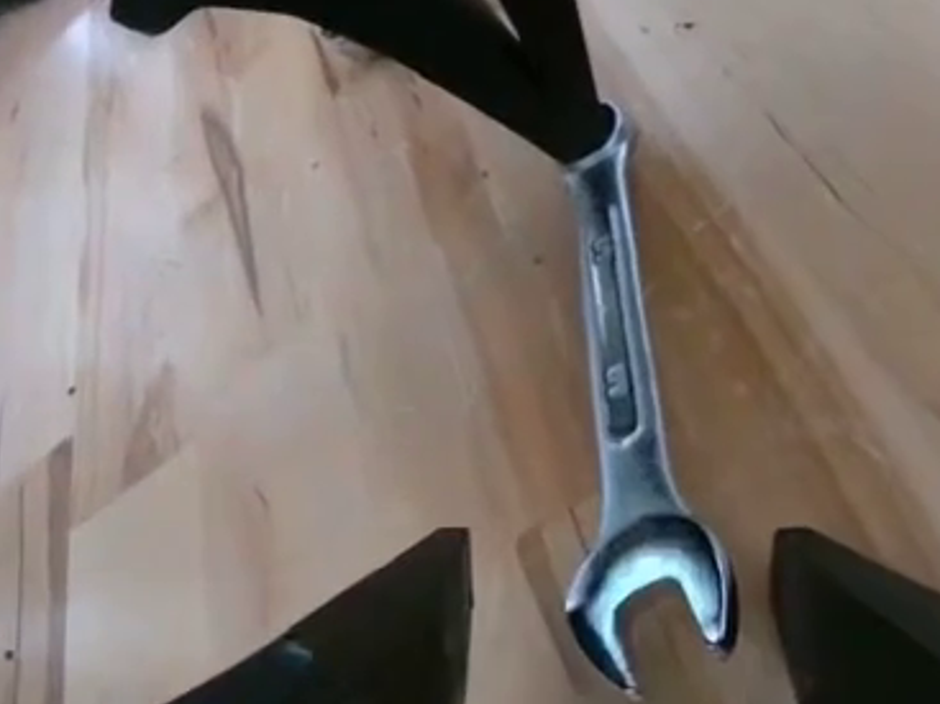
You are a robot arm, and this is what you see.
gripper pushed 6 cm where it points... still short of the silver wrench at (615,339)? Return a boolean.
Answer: false
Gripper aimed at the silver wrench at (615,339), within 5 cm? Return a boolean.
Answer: true
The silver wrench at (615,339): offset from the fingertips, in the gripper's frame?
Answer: 0.2 cm left / 2.3 cm up / 3.1 cm forward
